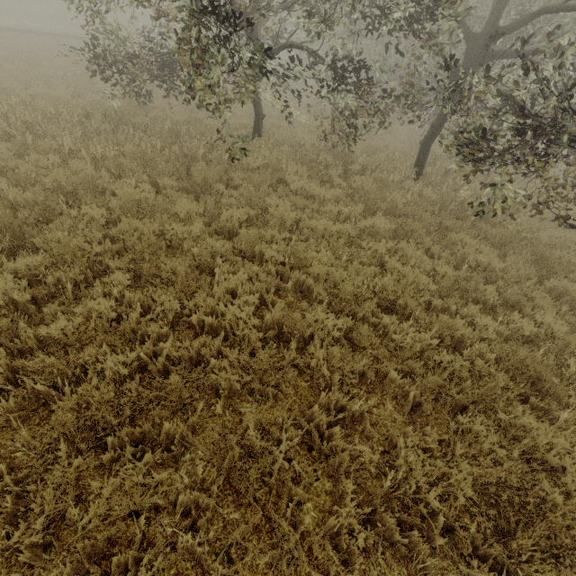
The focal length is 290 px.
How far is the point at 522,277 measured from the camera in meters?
5.97

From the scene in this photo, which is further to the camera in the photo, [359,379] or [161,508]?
[359,379]

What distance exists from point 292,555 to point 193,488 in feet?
3.47

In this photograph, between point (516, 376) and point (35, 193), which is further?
point (35, 193)

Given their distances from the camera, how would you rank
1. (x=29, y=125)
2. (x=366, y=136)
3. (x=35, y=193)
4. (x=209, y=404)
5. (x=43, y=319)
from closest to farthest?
(x=209, y=404)
(x=43, y=319)
(x=35, y=193)
(x=29, y=125)
(x=366, y=136)

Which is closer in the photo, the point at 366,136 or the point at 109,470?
the point at 109,470

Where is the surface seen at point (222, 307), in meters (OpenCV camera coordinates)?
(-0.88, 0.26, 3.88)

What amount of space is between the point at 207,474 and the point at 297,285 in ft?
10.4

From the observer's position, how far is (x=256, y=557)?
245cm

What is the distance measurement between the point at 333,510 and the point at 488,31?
11460mm

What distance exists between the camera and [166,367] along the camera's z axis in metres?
3.61

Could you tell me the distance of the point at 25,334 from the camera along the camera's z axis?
339cm

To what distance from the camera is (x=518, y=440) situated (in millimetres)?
3637

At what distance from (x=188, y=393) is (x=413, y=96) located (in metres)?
9.66

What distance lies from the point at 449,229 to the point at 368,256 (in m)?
3.08

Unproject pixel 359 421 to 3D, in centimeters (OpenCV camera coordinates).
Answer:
(87, 163, 351)

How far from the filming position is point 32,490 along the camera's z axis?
248cm

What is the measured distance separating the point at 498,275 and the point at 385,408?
15.8 ft

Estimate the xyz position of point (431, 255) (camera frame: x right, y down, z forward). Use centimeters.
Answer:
(334, -77, 671)

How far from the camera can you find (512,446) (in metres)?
3.24

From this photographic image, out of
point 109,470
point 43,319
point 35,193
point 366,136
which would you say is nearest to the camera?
point 109,470

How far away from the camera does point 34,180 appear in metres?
6.17

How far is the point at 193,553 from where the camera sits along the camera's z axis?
234cm
